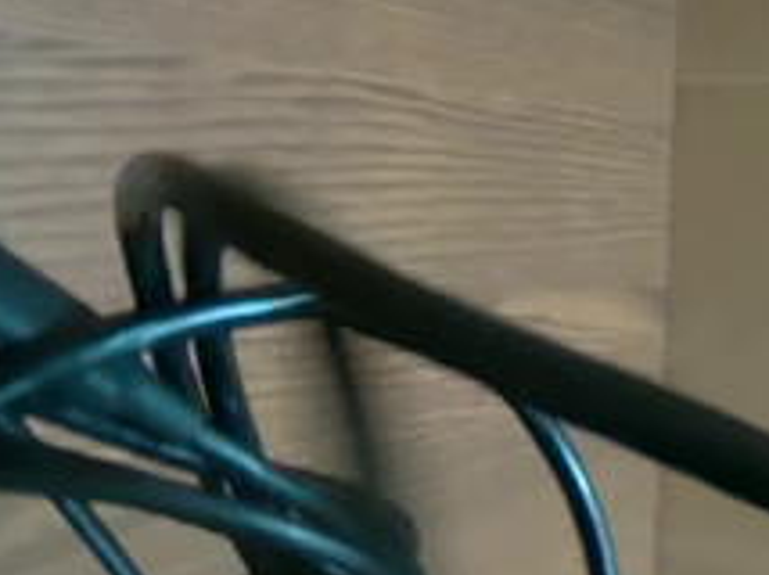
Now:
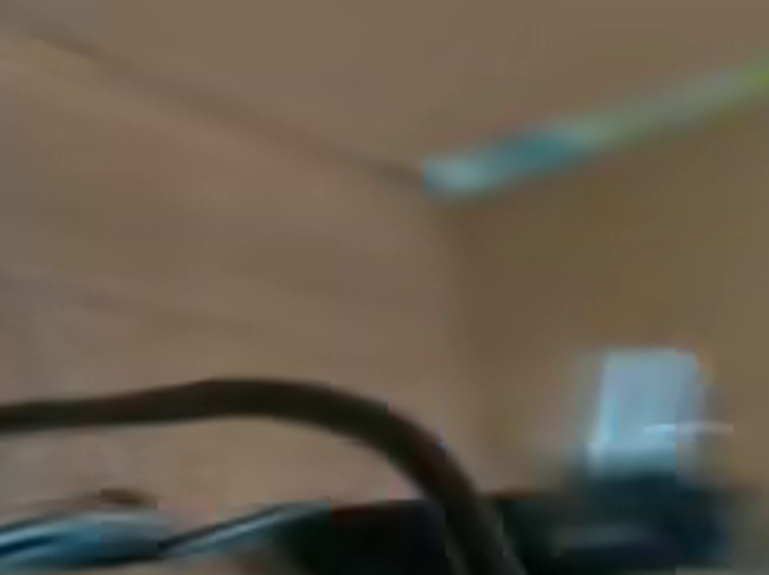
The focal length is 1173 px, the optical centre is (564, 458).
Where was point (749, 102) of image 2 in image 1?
out of view
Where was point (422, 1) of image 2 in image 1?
out of view
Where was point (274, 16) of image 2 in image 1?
out of view
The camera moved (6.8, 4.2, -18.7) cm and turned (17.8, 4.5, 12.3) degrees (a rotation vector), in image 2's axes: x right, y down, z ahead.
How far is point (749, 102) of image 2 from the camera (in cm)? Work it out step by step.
Match in image 1: out of view, so can't triangulate
Depth ≈ 103.7 cm
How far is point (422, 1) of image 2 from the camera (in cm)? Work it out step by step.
Match in image 1: out of view, so can't triangulate
Depth ≈ 79.0 cm
